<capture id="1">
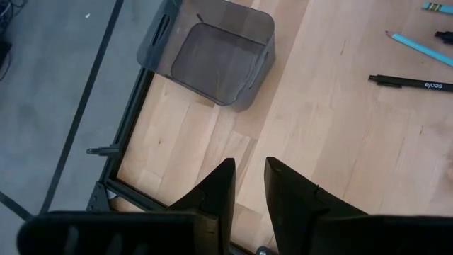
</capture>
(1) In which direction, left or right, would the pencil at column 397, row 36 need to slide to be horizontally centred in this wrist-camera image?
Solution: left
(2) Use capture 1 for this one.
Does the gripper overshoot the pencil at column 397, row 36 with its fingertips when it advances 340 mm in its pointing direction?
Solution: yes
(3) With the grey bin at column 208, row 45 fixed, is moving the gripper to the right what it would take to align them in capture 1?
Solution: no
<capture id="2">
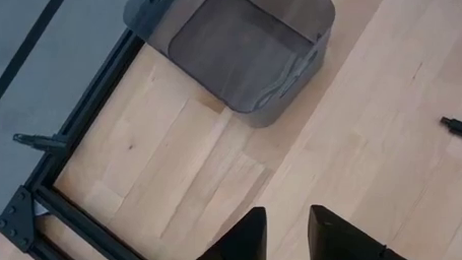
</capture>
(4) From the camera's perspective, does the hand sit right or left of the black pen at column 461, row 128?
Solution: left
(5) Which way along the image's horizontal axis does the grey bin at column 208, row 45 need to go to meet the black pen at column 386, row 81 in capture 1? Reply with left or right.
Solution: right
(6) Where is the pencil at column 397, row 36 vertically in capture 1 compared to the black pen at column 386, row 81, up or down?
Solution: up
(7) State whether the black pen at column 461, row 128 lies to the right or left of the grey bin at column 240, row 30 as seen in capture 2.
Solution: right
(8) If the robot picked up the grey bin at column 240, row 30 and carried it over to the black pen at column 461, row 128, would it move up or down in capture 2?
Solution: down
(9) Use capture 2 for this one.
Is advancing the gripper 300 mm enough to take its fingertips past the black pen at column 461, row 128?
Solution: yes
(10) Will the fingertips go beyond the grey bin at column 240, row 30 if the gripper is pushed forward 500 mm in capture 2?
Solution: yes
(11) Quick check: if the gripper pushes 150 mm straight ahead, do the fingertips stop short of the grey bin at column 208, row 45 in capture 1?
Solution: yes
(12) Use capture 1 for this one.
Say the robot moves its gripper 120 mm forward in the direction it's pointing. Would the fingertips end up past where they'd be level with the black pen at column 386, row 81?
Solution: no
